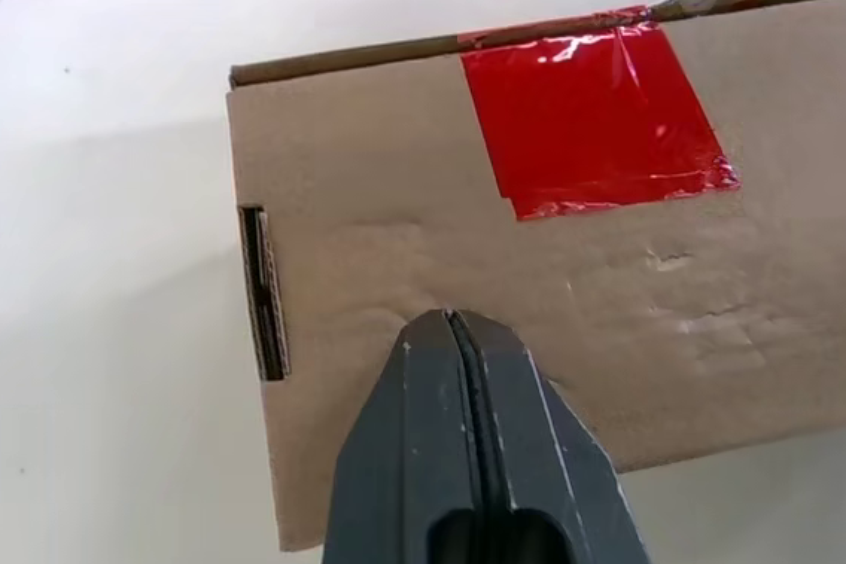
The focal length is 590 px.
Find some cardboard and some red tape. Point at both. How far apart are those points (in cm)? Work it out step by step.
Cardboard: pixel (557, 273), depth ≈ 10.6 cm
Red tape: pixel (589, 118), depth ≈ 11.8 cm
Offset in the image plane ≈ 3.3 cm
Depth offset = 11.8 − 10.6 = 1.2 cm
Straight-line distance = √(offset in the image plane² + depth offset²) = √(3.3² + 1.2²) = 3.5 cm
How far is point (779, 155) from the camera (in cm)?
11.3
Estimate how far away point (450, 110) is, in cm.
11.8
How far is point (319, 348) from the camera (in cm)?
10.2
